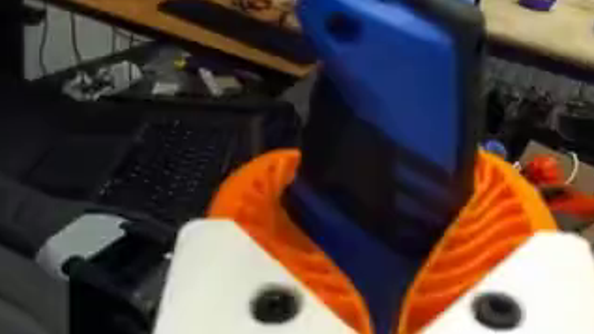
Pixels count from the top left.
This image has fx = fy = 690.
How far away does the point at column 115, row 89 sit from the point where this was shot? Give it in metres. No need to be exact. Tell me briefly.
Answer:
I'd say 3.0 m.
the depth at the point at column 107, row 89? Give it in metres. No need to be exact. Tell me briefly.
Answer:
That's 3.0 m.
For this image, determine the depth of the point at column 548, row 162. Give it in metres. No need to be exact. Tell me briefly.
Answer:
Estimated at 1.1 m.
The point at column 542, row 59 further away than the point at column 195, row 190? True or false?
Answer:
true
Estimate the camera's range to the point at column 38, row 42. Give it in metres. No need to be exact. Tell me briefly.
Answer:
Around 2.9 m.
is the point at column 64, row 66 closer than 1.6 m to the camera
True or false?
Answer:
false
